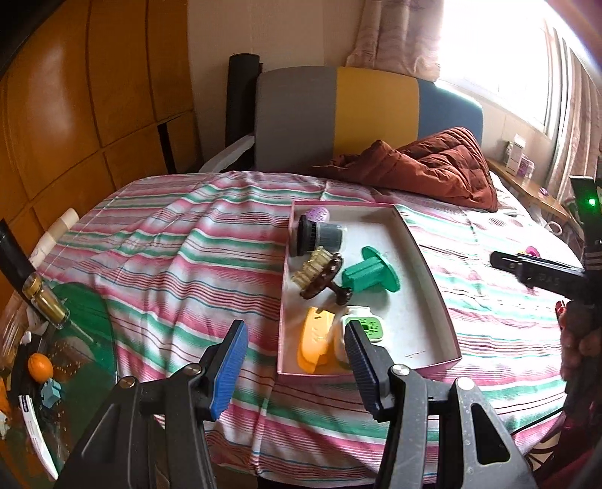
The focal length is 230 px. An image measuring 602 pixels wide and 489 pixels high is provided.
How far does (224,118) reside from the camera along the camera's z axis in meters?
1.192

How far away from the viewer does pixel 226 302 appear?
283 millimetres

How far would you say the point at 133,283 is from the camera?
30.9cm

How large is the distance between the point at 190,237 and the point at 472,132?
1.242 m

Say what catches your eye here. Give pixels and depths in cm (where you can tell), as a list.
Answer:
- pink-rimmed tray [433, 286]: 25.6 cm
- orange [40, 367]
- purple brush [318, 215]: 36.5 cm
- green spool [371, 273]: 26.5 cm
- bottle [45, 301]
- brown comb clip [320, 275]: 24.0 cm

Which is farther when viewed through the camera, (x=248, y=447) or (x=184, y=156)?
(x=184, y=156)

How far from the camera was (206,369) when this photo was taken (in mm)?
72

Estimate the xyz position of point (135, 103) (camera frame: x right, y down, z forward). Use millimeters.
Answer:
(-737, -730, 673)

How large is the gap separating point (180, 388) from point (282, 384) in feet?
0.540

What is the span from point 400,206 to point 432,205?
0.359 feet

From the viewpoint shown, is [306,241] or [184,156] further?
[184,156]

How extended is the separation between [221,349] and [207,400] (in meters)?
0.026

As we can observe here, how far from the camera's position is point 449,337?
0.676 ft

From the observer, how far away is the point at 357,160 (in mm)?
476

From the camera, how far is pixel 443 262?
1.067ft

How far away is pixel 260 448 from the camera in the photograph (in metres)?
0.161

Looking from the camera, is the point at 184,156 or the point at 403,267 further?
the point at 184,156

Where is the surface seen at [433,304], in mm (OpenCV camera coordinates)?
(172, 52, 250)
